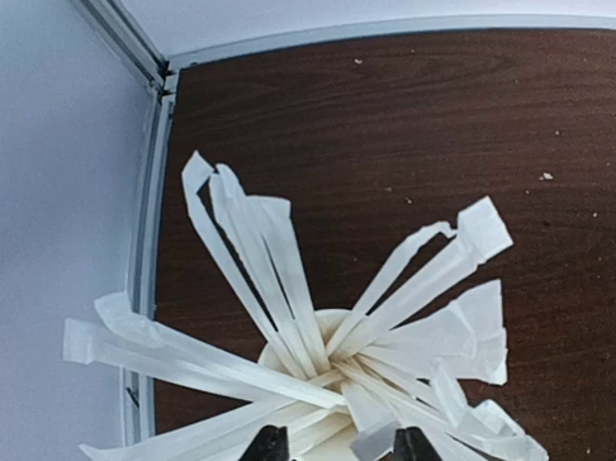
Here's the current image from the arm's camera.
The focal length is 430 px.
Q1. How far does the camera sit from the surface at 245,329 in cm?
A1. 35cm

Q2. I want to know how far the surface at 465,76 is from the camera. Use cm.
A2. 37cm

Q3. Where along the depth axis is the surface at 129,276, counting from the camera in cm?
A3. 42cm

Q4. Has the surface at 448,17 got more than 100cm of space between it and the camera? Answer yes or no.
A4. no

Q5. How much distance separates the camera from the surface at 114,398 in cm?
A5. 38cm

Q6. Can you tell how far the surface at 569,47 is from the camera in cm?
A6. 36cm

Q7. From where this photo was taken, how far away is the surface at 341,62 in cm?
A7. 41cm

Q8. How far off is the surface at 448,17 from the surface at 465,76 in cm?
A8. 9cm

